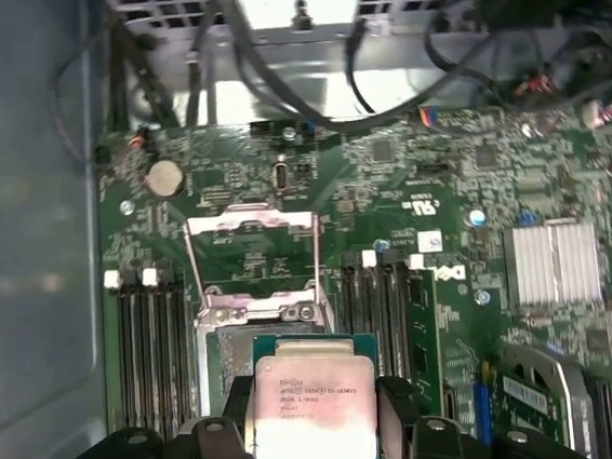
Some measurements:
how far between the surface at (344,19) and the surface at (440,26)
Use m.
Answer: That's roughly 0.128 m.
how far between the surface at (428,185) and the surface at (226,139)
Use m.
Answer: That's roughly 0.117 m.
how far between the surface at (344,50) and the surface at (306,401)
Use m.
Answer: That's roughly 0.202 m.
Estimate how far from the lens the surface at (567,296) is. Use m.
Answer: Looks like 0.232 m.
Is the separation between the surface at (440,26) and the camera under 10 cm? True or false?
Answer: False
